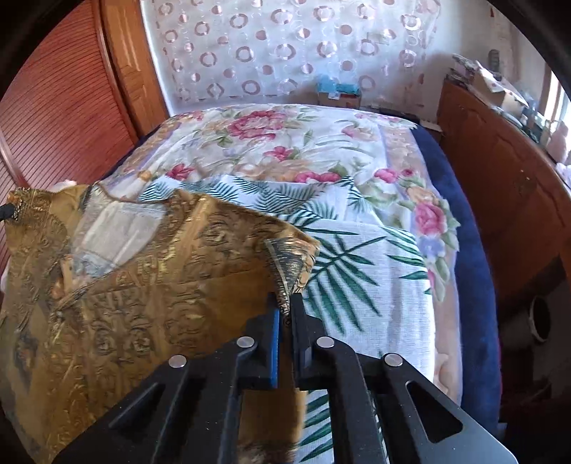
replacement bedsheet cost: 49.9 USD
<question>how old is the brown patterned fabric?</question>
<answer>can't tell from the photo</answer>
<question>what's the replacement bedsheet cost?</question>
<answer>The replacement bedsheet costs 49.9 USD.</answer>
<question>Can you tell how far the surface at 347,357 is from the camera? No need to be exact.</question>
<answer>approx. 7 cm</answer>
<question>Looking at this photo, what's the depth of the leaf-print cloth @ 349,271? No need to be exact.</question>
<answer>approx. 15 cm</answer>
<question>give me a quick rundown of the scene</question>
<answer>A bed with floral and leaf-print bedding fills the middle of the view, with a brown patterned fabric draped over its near side. A black gripper pokes in from the bottom, and there's wooden furniture on the right with assorted items on top. A pale wall or panel with a circle pattern is behind the bed.</answer>
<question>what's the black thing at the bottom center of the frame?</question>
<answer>the gripper</answer>
<question>The surface at 453,195 — depth? No need to be exact.</question>
<answer>approx. 56 cm</answer>
